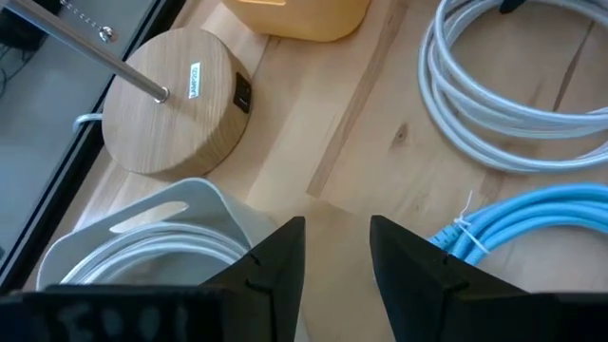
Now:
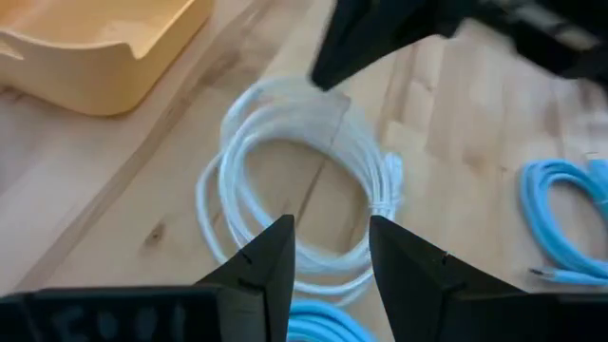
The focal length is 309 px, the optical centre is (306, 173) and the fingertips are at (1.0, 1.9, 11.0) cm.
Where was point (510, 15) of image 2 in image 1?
out of view
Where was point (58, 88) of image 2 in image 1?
[304, 23]
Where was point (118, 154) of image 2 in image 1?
[355, 70]
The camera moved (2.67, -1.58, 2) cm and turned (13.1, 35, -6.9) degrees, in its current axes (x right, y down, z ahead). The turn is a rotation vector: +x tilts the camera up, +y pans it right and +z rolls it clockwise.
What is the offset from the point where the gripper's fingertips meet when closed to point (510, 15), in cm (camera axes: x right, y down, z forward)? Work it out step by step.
Same point in image 1: out of view, so can't triangulate
Estimated depth ~ 14.6 cm
Right of the camera ~ 9.8 cm
Down from the camera ~ -7.6 cm
Offset = (right, down, depth) - fingertips = (9.8, -7.6, 14.6) - (1.0, 1.9, 11.0) = (8.8, -9.5, 3.6) cm
Between the fingers? no
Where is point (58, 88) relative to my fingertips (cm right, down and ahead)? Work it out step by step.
Same point in image 1: (304, 23)
Lens distortion: too large to triangulate
Estimated depth ~ 19.5 cm
Right of the camera ~ -15.9 cm
Down from the camera ~ -5.5 cm
Offset = (right, down, depth) - fingertips = (-15.9, -5.5, 19.5) - (1.0, 1.9, 11.0) = (-16.9, -7.4, 8.5) cm
Between the fingers? no
